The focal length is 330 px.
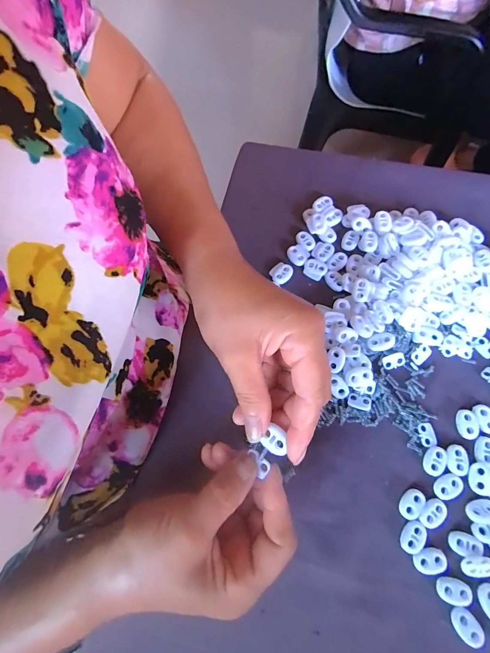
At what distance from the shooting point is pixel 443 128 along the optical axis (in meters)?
0.652

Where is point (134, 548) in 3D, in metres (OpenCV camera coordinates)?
(-0.063, 0.126, 0.189)

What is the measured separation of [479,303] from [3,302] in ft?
1.160

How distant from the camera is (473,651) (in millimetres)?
229

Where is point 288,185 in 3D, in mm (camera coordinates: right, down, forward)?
(49, -158, 364)

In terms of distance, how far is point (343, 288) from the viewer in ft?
1.019

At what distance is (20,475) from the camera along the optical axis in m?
0.154

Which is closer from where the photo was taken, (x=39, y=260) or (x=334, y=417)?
(x=39, y=260)

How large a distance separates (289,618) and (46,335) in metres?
0.255

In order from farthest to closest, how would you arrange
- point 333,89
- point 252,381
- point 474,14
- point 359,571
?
1. point 333,89
2. point 474,14
3. point 359,571
4. point 252,381

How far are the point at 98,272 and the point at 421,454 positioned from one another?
0.273 metres

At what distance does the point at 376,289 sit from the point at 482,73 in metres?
0.549

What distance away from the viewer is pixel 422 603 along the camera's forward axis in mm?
239

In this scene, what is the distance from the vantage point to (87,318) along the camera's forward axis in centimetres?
17.5

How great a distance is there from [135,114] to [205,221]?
115mm

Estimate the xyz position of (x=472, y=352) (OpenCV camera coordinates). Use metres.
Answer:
(0.199, 0.022, 0.293)

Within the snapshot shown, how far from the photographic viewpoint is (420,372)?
0.290 metres

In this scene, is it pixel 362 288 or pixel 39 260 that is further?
pixel 362 288

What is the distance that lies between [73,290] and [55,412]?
63 mm

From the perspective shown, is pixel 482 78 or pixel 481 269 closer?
pixel 481 269

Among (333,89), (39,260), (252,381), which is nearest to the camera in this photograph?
(39,260)

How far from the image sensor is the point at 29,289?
157 mm

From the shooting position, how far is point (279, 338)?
0.638 ft
